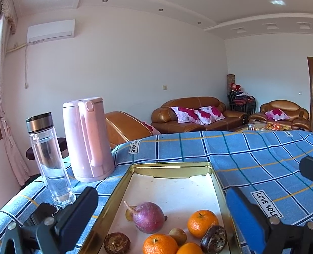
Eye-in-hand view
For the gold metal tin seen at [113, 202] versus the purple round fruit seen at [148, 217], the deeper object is the gold metal tin.
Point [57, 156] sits 28 centimeters from the camera.
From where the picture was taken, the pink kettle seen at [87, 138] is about 36 centimeters away.
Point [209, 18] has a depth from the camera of 298 centimeters.
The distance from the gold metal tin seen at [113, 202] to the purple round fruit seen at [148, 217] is 9 centimeters.
